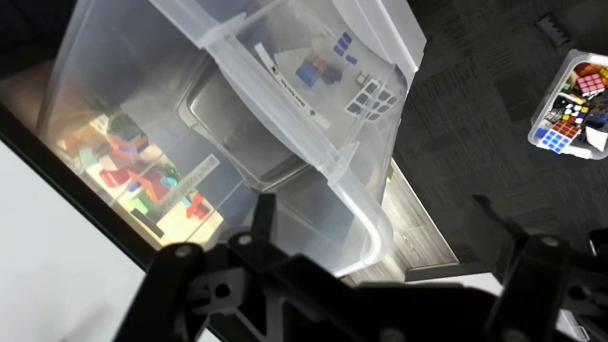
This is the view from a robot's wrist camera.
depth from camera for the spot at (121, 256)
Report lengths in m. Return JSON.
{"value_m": 0.288}

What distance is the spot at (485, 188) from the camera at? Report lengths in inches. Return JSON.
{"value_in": 62.0}

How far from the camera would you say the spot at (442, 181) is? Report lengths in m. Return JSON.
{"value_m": 1.627}

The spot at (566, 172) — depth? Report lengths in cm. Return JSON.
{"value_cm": 141.3}

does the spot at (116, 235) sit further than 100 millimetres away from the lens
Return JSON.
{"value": true}

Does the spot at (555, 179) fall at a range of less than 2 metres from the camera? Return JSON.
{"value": true}

